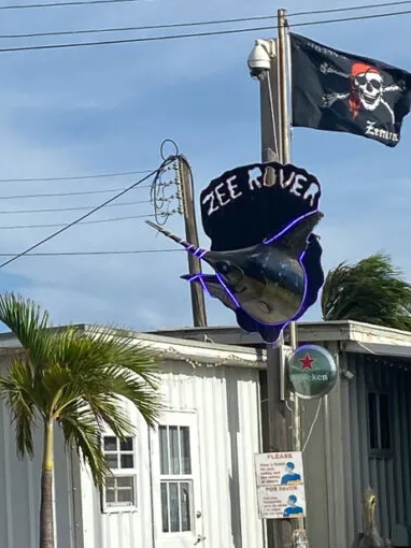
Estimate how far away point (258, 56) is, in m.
13.914
